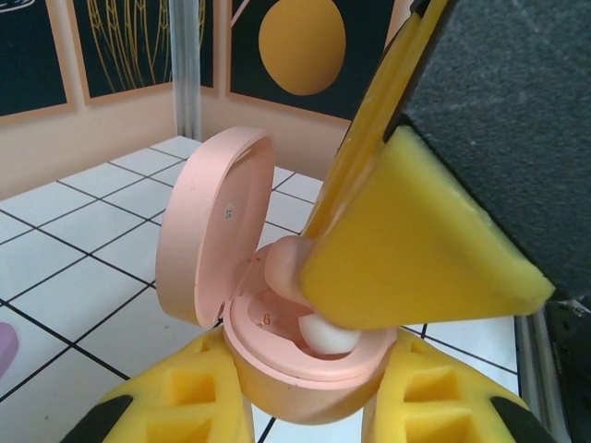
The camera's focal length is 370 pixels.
Between the surface at column 357, row 67 and the surface at column 242, row 167, the greater distance from the camera belongs to the surface at column 357, row 67.
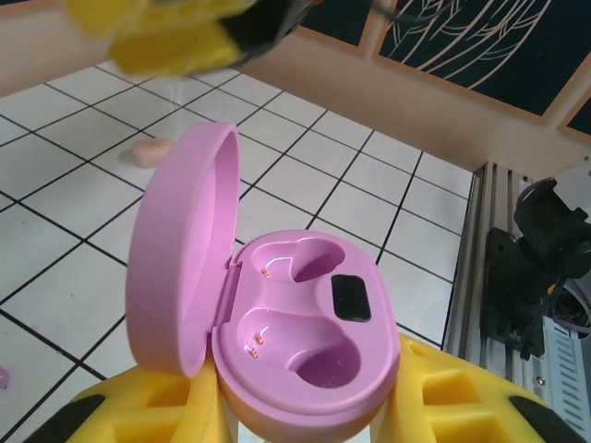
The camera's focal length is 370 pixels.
Between the surface at column 482, row 22 and the surface at column 22, row 235, the greater distance from the camera belongs to the surface at column 482, row 22.
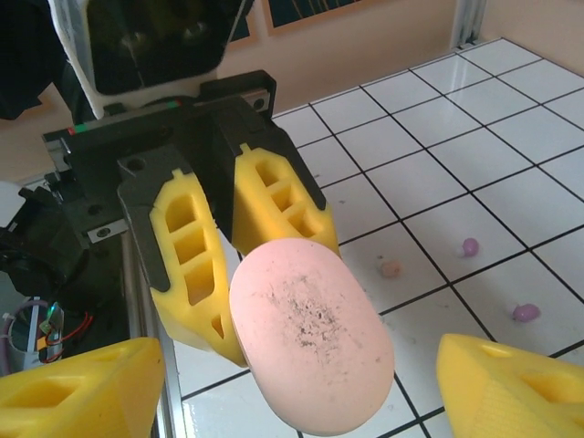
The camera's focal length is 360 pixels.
Between the surface at column 395, row 308 and the surface at column 324, row 385, the greater distance from the camera belongs to the surface at column 395, row 308.
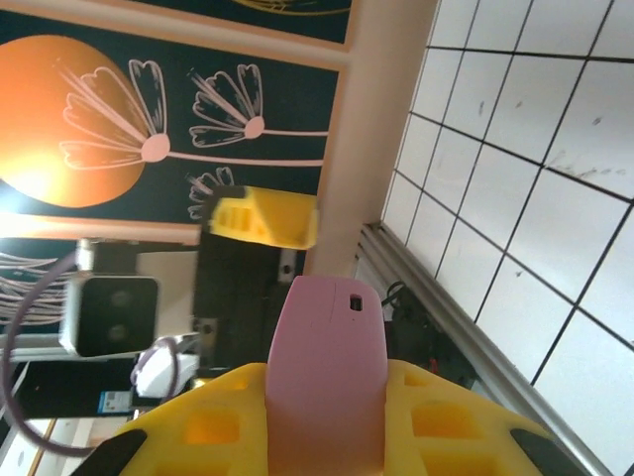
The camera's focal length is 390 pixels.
Between the surface at column 541, row 389 and the surface at column 260, row 24, the greater distance from the camera belongs to the surface at column 260, row 24.
